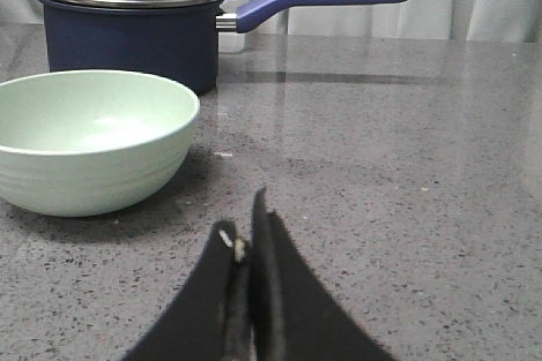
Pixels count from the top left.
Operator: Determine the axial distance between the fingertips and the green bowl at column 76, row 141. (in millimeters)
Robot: Something like 255 millimetres.
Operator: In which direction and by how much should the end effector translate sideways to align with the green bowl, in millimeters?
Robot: It comes to 114 millimetres to the left.
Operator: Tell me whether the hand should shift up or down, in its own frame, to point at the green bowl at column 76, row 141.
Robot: Shift down.
